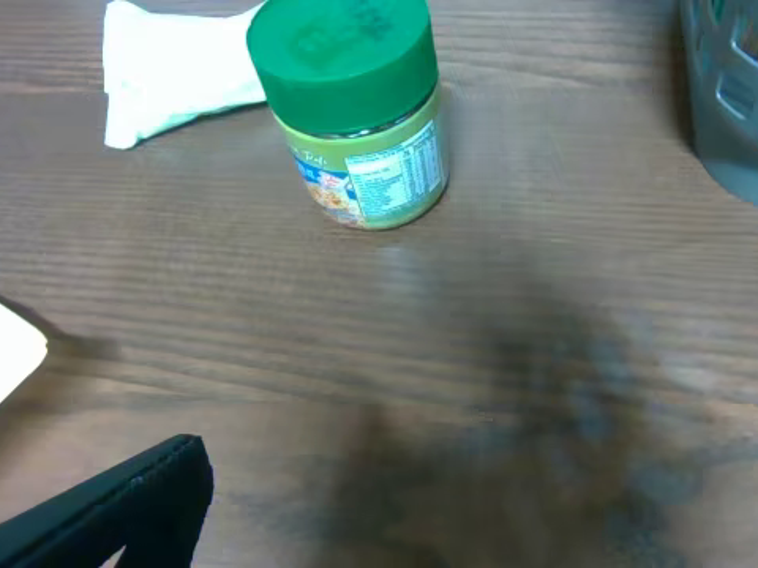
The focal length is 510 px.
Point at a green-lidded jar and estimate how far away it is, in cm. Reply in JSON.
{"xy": [343, 52], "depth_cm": 17.5}
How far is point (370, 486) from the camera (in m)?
0.179
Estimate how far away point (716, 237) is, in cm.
22.2
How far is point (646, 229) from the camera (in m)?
0.227
